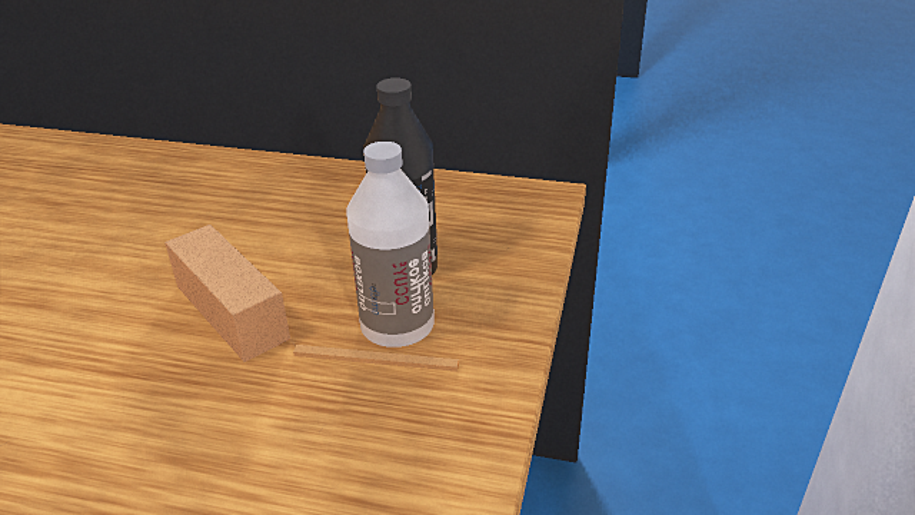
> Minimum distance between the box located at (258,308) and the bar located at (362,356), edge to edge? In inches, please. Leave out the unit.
0.6
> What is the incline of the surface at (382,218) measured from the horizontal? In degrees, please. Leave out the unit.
59
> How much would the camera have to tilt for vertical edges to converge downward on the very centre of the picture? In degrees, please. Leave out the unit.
54
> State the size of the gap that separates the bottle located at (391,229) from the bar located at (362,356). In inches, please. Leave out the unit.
0.5
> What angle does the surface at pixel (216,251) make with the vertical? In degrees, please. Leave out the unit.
90
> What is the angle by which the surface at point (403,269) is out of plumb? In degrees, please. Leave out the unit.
0
